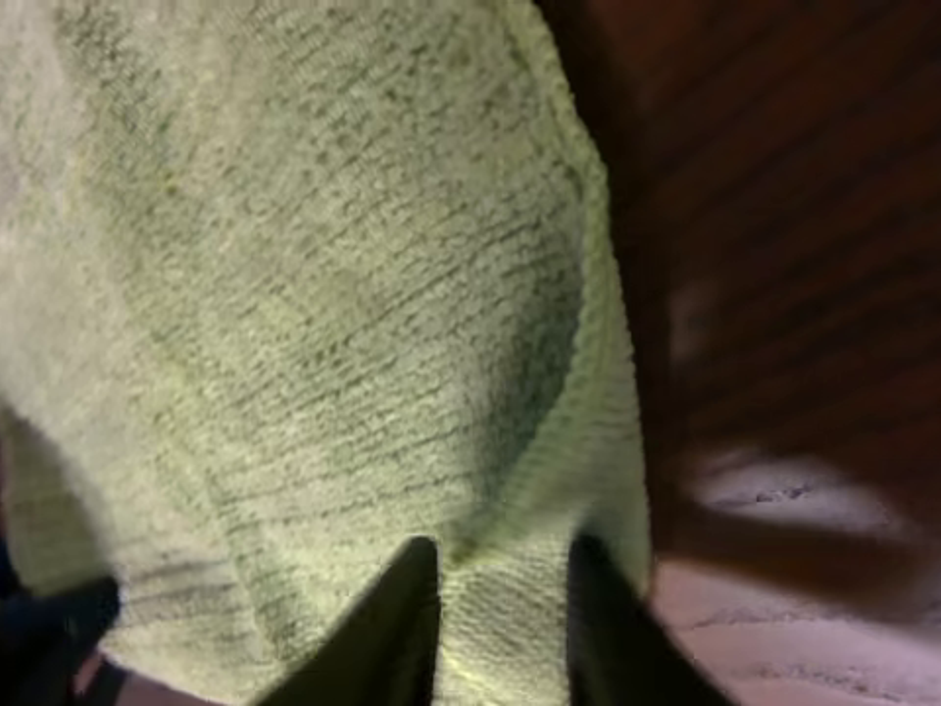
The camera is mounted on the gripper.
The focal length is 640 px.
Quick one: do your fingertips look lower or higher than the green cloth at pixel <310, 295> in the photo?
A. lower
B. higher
A

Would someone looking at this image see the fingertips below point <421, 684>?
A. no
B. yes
A

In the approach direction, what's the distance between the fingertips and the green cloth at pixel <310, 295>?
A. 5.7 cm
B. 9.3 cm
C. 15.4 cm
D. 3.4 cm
D

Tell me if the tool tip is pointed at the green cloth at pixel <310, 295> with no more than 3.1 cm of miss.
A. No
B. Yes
A

